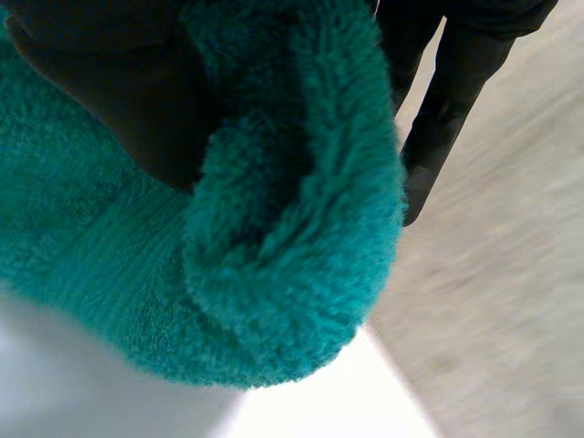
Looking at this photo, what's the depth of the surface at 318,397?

35.2 centimeters

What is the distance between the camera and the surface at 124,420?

17.9 centimeters

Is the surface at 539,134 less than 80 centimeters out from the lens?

Yes

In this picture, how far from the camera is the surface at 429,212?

58.5 centimeters

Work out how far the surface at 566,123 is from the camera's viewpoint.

52.6 centimeters

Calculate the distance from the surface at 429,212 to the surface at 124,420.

52.3 centimeters

